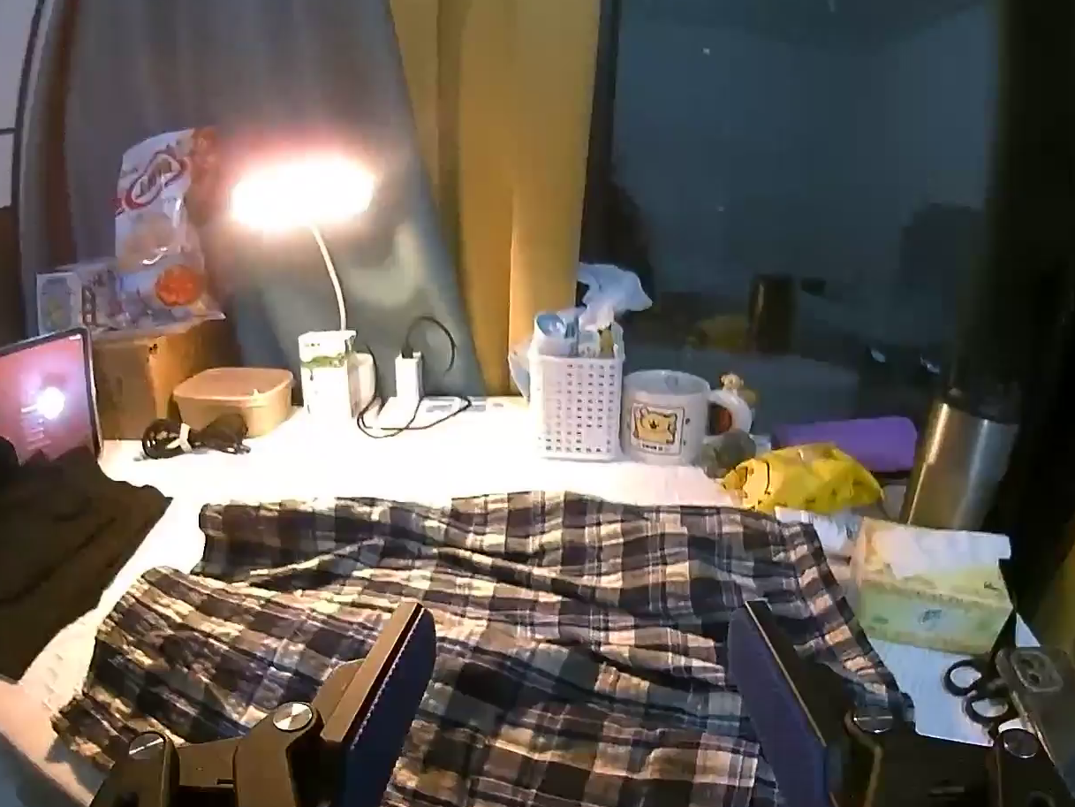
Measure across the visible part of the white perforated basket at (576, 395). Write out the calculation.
Actual span ≈ 9.3 cm
Edges: (531, 393), (621, 393)
Span in pixels = 621 − 531 = 90 px
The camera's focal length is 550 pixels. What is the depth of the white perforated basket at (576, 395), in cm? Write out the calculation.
Distance from the camera = focal length × actual span ÷ span in pixels = 550 × 9.3 ÷ 90 = 56.8 cm
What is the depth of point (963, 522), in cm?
36.7
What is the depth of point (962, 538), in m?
0.326
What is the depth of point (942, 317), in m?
0.800
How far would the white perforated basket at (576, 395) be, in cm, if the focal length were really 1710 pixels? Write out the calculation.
Distance from the camera = focal length × actual span ÷ span in pixels = 1710 × 9.3 ÷ 90 = 176.7 cm
